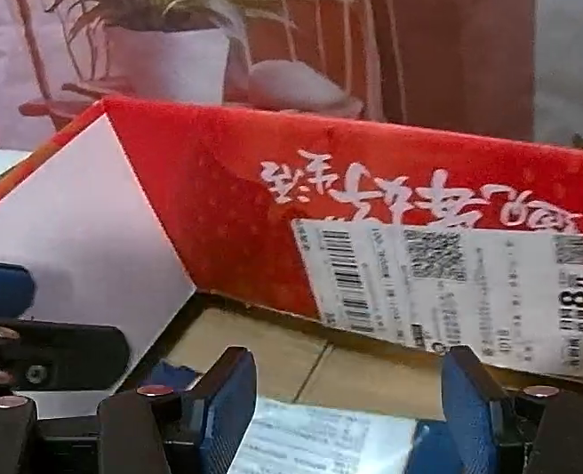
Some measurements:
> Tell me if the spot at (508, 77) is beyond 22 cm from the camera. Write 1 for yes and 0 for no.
1
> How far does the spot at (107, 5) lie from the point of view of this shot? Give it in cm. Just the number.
58.4
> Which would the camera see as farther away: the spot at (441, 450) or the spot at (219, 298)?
spot at (219, 298)
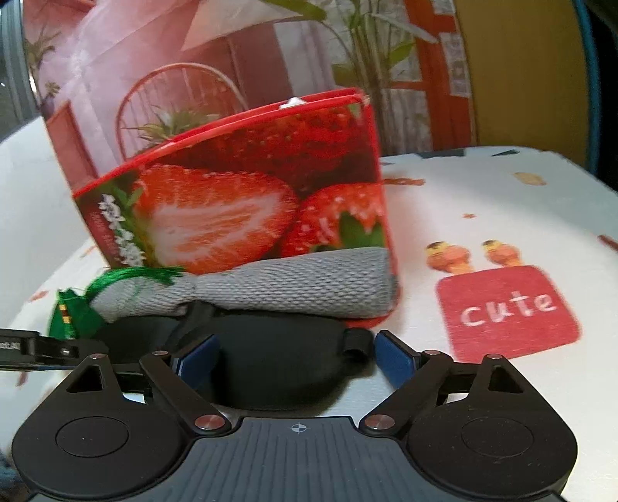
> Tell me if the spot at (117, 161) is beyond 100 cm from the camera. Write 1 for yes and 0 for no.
0
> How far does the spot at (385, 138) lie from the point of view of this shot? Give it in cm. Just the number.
56.0
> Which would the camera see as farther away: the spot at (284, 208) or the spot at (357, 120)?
spot at (284, 208)
